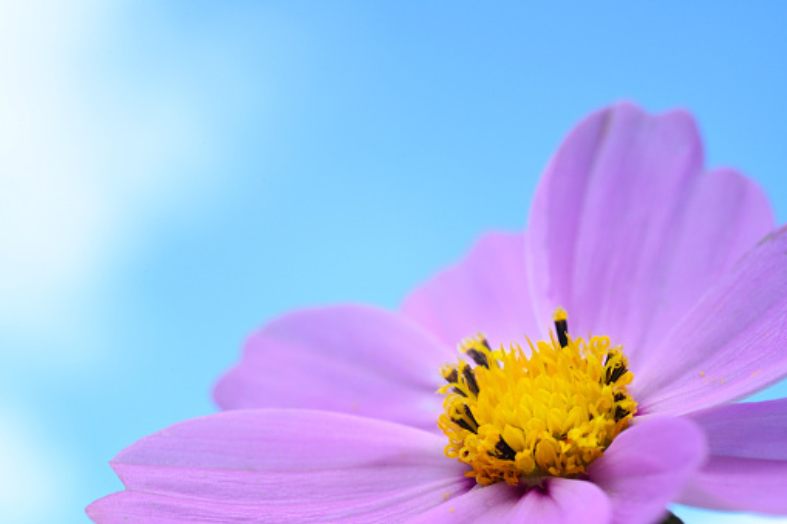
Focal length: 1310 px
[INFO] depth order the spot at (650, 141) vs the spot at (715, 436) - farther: the spot at (650, 141)
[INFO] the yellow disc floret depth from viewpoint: 9.6 centimeters
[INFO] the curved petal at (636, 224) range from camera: 11.1 centimeters
